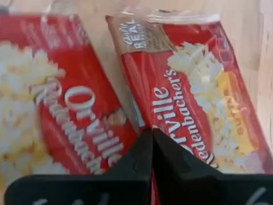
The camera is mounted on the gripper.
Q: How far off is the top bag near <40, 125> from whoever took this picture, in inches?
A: 3.8 in
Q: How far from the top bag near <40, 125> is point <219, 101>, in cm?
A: 11.7 cm
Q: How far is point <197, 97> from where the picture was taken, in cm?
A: 12.6 cm
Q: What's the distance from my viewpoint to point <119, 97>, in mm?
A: 116 mm
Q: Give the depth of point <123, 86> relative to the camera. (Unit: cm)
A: 13.3 cm
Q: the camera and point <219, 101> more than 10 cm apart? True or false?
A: true
